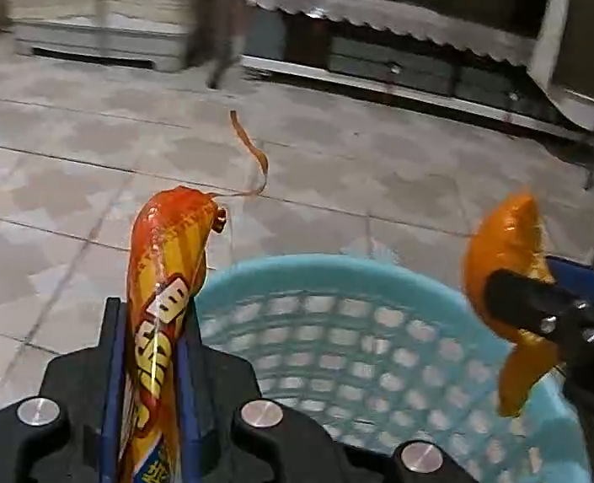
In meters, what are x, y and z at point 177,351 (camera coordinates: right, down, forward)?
(-0.022, 0.021, 0.097)

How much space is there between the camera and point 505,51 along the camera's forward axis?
1.808m

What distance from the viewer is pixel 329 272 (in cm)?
31.0

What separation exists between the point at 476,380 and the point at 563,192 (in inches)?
64.97

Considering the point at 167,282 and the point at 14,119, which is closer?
the point at 167,282

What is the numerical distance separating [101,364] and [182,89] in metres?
1.783

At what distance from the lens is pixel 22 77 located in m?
1.636

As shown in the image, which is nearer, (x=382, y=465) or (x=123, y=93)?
(x=382, y=465)

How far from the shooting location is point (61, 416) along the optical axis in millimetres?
70

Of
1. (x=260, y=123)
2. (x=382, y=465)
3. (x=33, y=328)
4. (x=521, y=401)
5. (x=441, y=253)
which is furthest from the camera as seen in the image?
(x=260, y=123)

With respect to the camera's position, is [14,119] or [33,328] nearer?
[33,328]

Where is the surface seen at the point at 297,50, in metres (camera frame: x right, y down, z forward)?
(0.026, -0.712, 1.880)

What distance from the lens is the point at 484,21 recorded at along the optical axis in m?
1.765

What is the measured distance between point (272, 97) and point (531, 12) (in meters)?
1.092

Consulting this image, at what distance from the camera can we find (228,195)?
4.149 ft

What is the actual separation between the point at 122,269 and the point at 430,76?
1446mm

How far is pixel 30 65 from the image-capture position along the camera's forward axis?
5.728 feet

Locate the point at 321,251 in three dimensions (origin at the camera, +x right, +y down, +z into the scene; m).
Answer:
(0.055, 0.023, 1.163)

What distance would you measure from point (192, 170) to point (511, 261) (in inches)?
47.21

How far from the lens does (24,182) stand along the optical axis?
44.69 inches

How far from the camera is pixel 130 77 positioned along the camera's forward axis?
177.1 centimetres

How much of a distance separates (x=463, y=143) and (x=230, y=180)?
96.1 centimetres

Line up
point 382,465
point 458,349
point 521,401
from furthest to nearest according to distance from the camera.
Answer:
1. point 458,349
2. point 521,401
3. point 382,465
